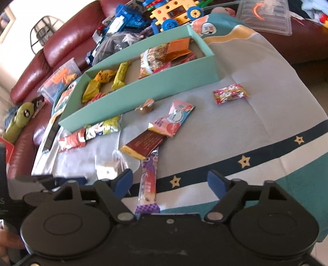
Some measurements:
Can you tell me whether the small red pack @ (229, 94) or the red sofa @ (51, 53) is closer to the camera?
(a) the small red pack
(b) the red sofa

a

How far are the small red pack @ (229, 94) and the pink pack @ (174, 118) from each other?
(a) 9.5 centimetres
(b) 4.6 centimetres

a

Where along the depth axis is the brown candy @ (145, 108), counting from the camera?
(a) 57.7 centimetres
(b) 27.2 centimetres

b

